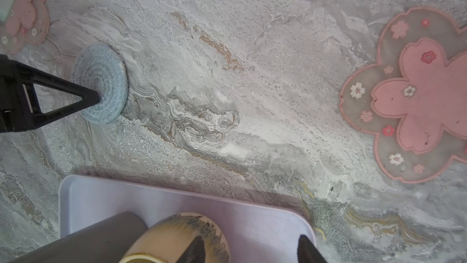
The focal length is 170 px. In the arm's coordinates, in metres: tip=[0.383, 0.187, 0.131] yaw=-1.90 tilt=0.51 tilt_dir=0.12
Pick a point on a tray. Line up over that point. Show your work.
Tray: at (262, 230)
Where the gripper would land: (271, 190)
Gap right in the image: about -0.010 m
Gap up in the image: about -0.045 m
Image right, in the arm's axes = (cos(yaw), sin(yaw)) = (cos(-1.90), sin(-1.90)) = (-0.323, -0.946)
Image up, in the arm's axes = (-sin(yaw), cos(yaw)) = (0.946, -0.323)
Move = gap right * image right + gap up * image up = -0.010 * (-0.323, -0.946) + (-0.045) * (0.946, -0.323) = (-0.039, 0.024) m
Target = tip + move = (0.383, 0.187) + (-0.039, 0.024) = (0.344, 0.211) m
Distance to move = sqrt((-0.039)^2 + 0.024^2) = 0.046 m
Lined up to begin with (within 0.02 m)? 0.046 >= 0.02, so no
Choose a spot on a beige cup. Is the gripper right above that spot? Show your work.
Beige cup: at (157, 249)
Where the gripper would land: (271, 190)
Gap right in the image: about -0.085 m
Gap up in the image: about -0.030 m
Image right, in the arm's axes = (cos(yaw), sin(yaw)) = (cos(-1.90), sin(-1.90)) = (-0.323, -0.946)
Image up, in the arm's axes = (-sin(yaw), cos(yaw)) = (0.946, -0.323)
Move = gap right * image right + gap up * image up = -0.085 * (-0.323, -0.946) + (-0.030) * (0.946, -0.323) = (-0.001, 0.090) m
Target = tip + move = (0.383, 0.187) + (-0.001, 0.090) = (0.382, 0.277) m
Distance to move = sqrt((-0.001)^2 + 0.090^2) = 0.090 m
Lined up (within 0.02 m)? 0.090 >= 0.02, so no
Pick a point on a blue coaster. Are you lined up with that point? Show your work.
Blue coaster: at (99, 69)
Where the gripper would land: (271, 190)
Gap right in the image: about -0.253 m
Gap up in the image: about 0.157 m
Image right, in the arm's axes = (cos(yaw), sin(yaw)) = (cos(-1.90), sin(-1.90)) = (-0.323, -0.946)
Image up, in the arm's axes = (-sin(yaw), cos(yaw)) = (0.946, -0.323)
Move = gap right * image right + gap up * image up = -0.253 * (-0.323, -0.946) + 0.157 * (0.946, -0.323) = (0.230, 0.189) m
Target = tip + move = (0.383, 0.187) + (0.230, 0.189) = (0.613, 0.376) m
Distance to move = sqrt(0.230^2 + 0.189^2) = 0.298 m
Lined up (within 0.02 m)? 0.298 >= 0.02, so no
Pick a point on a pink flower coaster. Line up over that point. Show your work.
Pink flower coaster: at (419, 99)
Where the gripper would land: (271, 190)
Gap right in the image: about 0.145 m
Gap up in the image: about 0.091 m
Image right, in the arm's axes = (cos(yaw), sin(yaw)) = (cos(-1.90), sin(-1.90)) = (-0.323, -0.946)
Image up, in the arm's axes = (-sin(yaw), cos(yaw)) = (0.946, -0.323)
Move = gap right * image right + gap up * image up = 0.145 * (-0.323, -0.946) + 0.091 * (0.946, -0.323) = (0.039, -0.167) m
Target = tip + move = (0.383, 0.187) + (0.039, -0.167) = (0.422, 0.020) m
Distance to move = sqrt(0.039^2 + (-0.167)^2) = 0.171 m
Lined up to begin with (within 0.02 m)? 0.171 >= 0.02, so no
